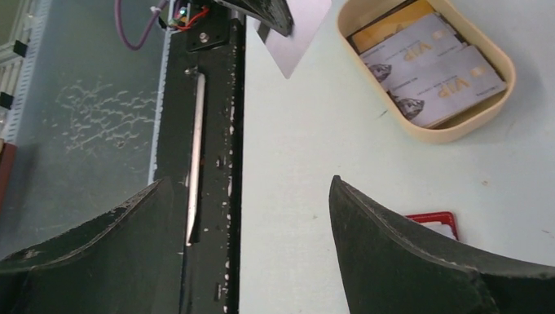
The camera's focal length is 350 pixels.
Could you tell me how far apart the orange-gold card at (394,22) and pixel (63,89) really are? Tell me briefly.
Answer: 56.0 cm
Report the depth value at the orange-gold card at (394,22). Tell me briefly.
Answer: 39.3 cm or so.
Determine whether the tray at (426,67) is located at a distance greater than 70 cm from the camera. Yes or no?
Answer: No
